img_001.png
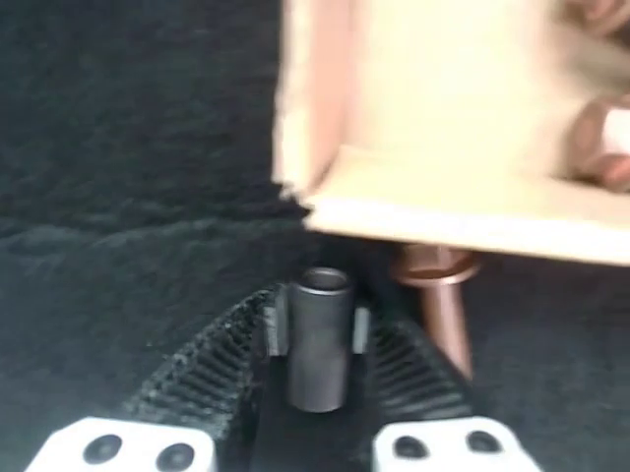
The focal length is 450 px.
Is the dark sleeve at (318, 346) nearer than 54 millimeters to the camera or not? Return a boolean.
false
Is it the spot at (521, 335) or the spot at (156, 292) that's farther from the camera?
The more distant is the spot at (156, 292).
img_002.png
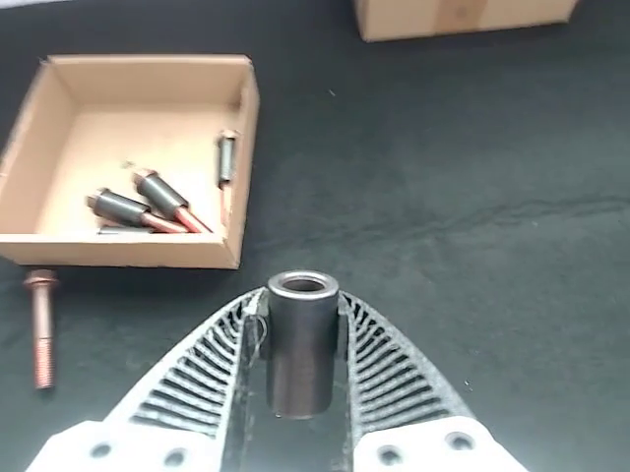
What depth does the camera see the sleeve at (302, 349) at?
The depth is 121 millimeters.
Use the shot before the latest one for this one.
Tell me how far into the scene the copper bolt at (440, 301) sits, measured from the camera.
Around 117 millimeters.
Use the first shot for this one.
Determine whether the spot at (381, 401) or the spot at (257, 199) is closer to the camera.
The spot at (381, 401) is closer to the camera.
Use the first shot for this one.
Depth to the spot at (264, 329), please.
Somewhere near 116 millimeters.
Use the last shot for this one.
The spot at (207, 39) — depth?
I'd say 420 millimeters.
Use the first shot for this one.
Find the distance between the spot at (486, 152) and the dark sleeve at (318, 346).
~66 millimeters
